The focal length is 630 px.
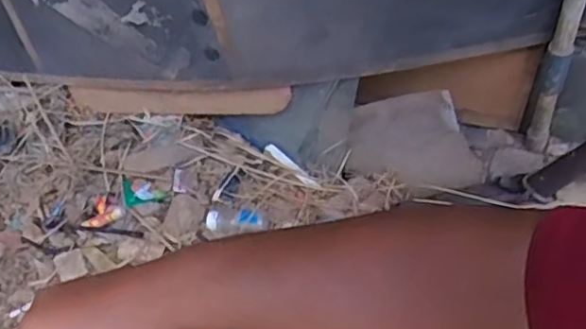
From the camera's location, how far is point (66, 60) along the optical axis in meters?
1.13

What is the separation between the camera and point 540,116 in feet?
3.37

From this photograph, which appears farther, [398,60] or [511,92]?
[511,92]

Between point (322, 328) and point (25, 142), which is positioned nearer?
point (322, 328)

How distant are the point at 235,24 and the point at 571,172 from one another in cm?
56.0

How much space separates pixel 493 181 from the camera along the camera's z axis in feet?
3.36

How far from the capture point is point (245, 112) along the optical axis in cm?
105.4

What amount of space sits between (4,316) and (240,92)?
0.51m

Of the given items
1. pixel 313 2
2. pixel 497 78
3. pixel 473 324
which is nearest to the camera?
pixel 473 324

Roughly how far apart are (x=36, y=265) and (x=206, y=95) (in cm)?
39.5

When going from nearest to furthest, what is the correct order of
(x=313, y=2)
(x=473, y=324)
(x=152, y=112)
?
(x=473, y=324)
(x=313, y=2)
(x=152, y=112)

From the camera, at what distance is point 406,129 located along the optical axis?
39.10 inches

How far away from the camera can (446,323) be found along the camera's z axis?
14.26 inches

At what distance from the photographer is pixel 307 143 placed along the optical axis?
3.463ft

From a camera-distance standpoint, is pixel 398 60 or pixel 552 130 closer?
pixel 398 60

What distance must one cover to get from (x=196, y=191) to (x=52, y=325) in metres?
0.68

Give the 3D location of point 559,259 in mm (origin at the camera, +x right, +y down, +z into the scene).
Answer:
(144, 52, 336)

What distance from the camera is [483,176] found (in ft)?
3.42

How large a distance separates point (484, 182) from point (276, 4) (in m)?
0.45

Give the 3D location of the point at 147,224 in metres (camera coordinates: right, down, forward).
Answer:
(-0.240, 0.100, 1.029)

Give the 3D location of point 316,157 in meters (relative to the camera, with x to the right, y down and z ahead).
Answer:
(0.039, -0.011, 1.052)

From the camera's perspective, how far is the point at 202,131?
1093 mm

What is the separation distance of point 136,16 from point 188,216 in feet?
1.06
